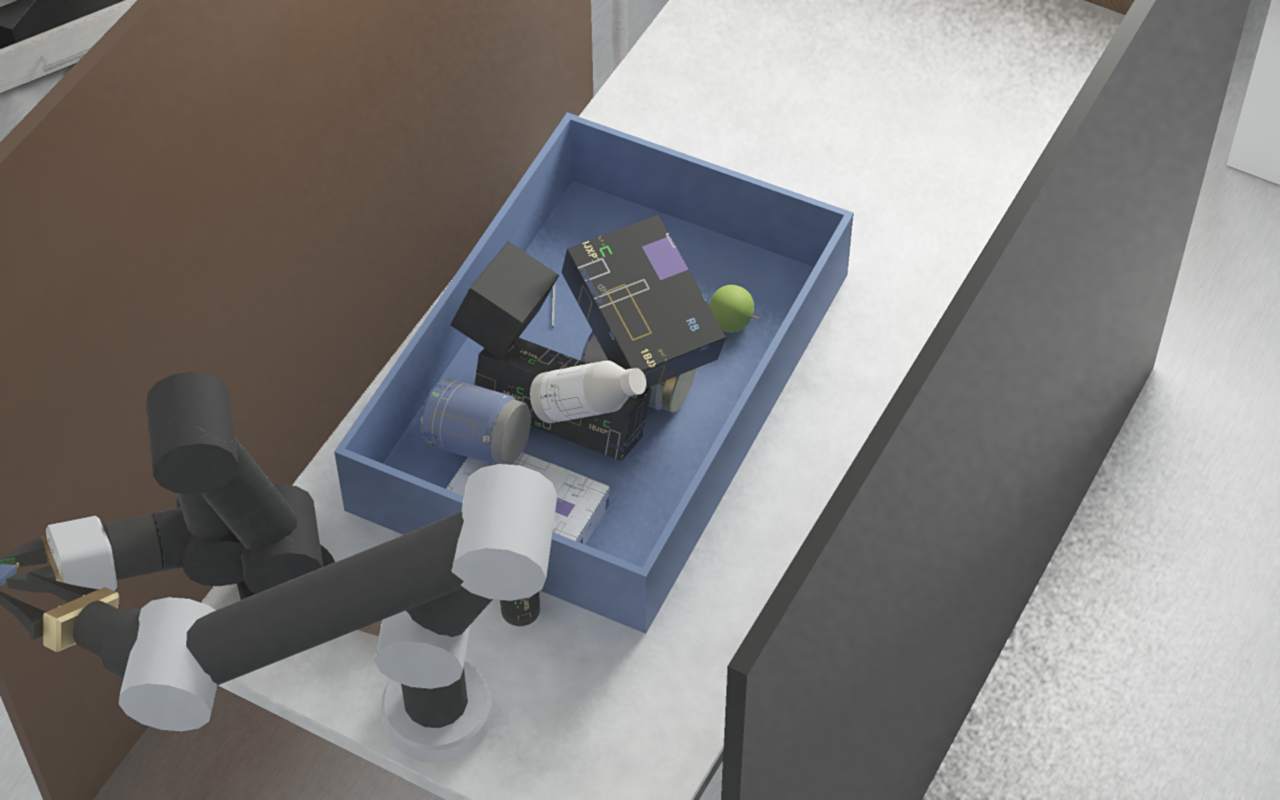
Question: What distance is the bottle at (584, 391) from the camera at?
Answer: Approximately 284 centimeters.

Question: the camera and pixel (551, 199) more than 700 centimeters apart?
Answer: No.

Question: Need depth of the box at (643, 302) from the camera.
Answer: Approximately 292 centimeters.

